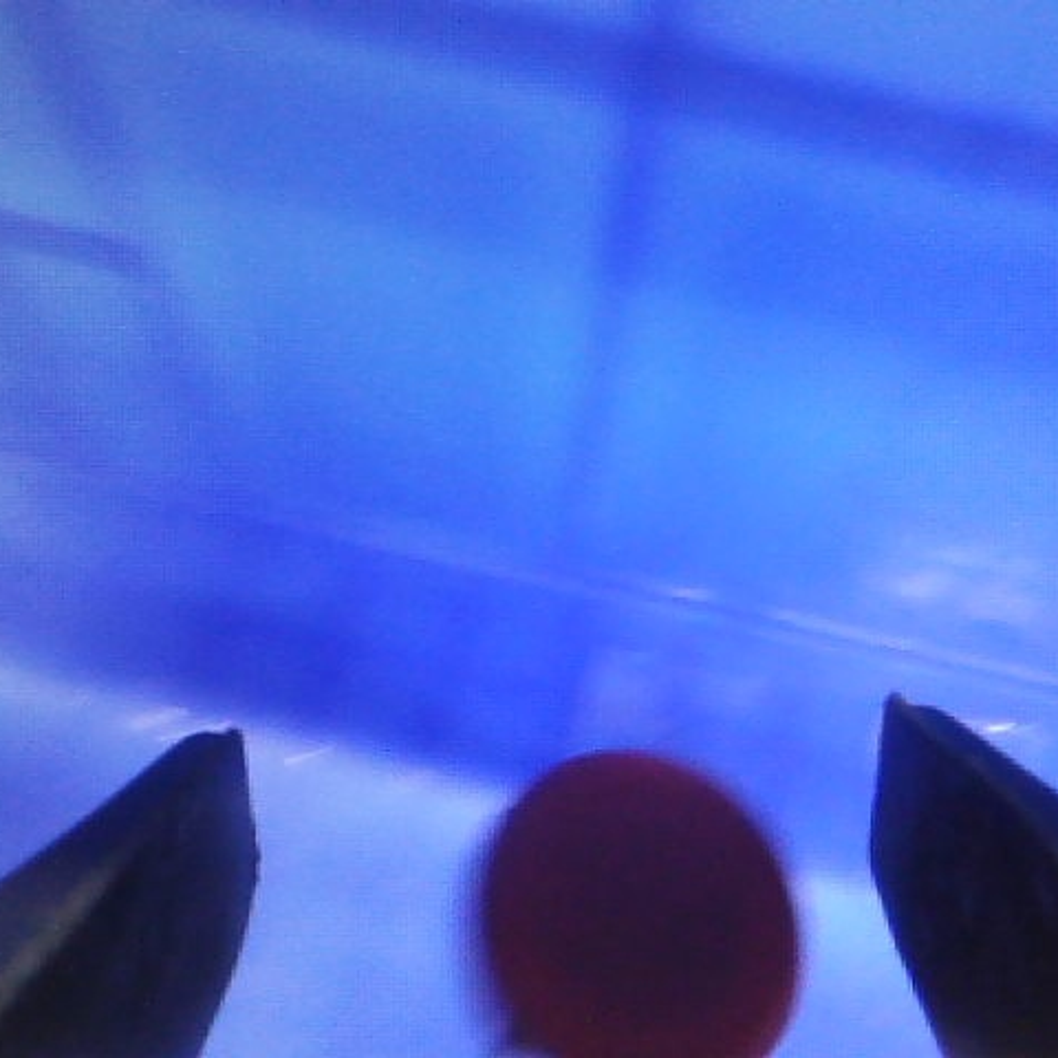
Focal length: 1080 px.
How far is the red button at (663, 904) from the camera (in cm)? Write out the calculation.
Physical span ≈ 3.6 cm
Edges: (479, 904), (794, 904)
Span in the image = 794 - 479 = 315 px
Distance from the camera = focal length × physical span / span in the image = 1080 × 3.6 / 315 = 12.3 cm
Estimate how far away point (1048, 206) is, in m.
0.112
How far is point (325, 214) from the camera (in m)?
0.139
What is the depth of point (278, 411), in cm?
18.5
